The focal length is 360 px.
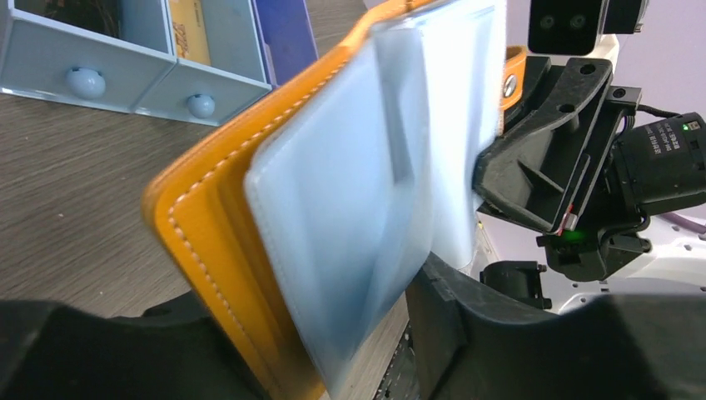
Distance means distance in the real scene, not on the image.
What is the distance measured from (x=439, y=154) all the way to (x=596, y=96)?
0.14 m

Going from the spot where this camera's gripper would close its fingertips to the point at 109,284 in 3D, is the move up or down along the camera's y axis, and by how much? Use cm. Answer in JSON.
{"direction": "down", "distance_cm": 3.5}

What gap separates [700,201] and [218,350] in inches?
12.71

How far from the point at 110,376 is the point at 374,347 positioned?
0.39m

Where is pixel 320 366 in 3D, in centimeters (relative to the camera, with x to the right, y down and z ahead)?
(-0.9, 4.3, 9.3)

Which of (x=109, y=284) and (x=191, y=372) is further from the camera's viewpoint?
(x=109, y=284)

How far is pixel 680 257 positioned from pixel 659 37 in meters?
0.39

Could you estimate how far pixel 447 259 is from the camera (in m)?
0.15

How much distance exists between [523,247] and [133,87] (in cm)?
75.9

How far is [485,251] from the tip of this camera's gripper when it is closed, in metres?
0.69

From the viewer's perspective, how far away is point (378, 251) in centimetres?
10.5

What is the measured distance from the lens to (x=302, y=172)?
0.237 feet

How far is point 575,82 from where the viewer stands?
0.20 m

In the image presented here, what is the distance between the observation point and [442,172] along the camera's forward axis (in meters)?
0.13

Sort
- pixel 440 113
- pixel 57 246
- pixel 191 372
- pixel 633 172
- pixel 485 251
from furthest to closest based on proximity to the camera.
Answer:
1. pixel 485 251
2. pixel 633 172
3. pixel 57 246
4. pixel 440 113
5. pixel 191 372

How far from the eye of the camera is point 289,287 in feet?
0.25

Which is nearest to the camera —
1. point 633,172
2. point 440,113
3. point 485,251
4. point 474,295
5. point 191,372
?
point 191,372

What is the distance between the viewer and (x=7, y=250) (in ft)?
0.64

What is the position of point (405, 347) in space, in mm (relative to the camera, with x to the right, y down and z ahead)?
(66, 184, 449)

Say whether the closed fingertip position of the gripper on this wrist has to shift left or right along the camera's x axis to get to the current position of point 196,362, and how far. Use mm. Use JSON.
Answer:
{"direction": "left", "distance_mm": 22}

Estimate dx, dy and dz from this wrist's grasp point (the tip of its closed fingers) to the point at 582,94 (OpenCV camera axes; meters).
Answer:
(0.126, -0.075, 0.042)

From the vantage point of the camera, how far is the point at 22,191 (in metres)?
0.20

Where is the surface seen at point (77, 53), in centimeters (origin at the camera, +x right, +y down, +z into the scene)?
(-15.0, -8.0, 19.3)

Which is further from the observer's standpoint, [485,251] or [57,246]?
[485,251]

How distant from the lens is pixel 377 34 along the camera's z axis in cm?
9.0

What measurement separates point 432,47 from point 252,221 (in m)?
0.07

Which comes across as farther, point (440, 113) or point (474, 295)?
point (440, 113)
